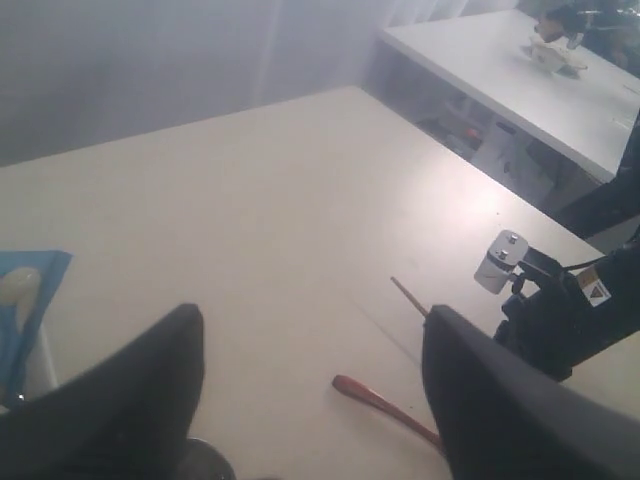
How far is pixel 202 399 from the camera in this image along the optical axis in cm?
42.5

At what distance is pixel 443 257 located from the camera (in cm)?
69.6

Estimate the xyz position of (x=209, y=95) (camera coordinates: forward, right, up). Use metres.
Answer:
(1.083, -0.239, 0.268)

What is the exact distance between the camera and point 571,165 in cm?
132.3

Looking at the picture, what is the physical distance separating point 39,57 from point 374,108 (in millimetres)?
587

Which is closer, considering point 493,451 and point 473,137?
point 493,451

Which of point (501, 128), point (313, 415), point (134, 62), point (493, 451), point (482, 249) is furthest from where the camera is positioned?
point (501, 128)

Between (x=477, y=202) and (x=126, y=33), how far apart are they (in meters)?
0.661

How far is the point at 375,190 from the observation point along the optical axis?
767 mm

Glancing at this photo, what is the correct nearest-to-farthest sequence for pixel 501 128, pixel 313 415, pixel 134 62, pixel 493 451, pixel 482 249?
pixel 493 451 → pixel 313 415 → pixel 482 249 → pixel 134 62 → pixel 501 128

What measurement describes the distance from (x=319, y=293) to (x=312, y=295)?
0.010 metres

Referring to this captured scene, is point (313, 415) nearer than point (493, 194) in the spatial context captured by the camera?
Yes

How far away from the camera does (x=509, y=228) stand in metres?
0.818

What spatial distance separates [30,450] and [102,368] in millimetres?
27

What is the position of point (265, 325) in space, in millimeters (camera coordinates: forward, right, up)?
(506, -54, -111)

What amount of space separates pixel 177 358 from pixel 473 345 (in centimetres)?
5.8

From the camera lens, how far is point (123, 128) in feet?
3.134

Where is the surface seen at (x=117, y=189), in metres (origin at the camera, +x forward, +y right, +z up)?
(0.577, -0.234, 0.033)

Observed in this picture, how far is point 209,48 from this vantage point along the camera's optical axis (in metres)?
0.997

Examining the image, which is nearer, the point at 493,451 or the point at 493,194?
the point at 493,451

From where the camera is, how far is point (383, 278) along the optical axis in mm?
620

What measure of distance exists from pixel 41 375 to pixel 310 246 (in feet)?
1.118

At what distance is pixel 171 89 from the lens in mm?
989
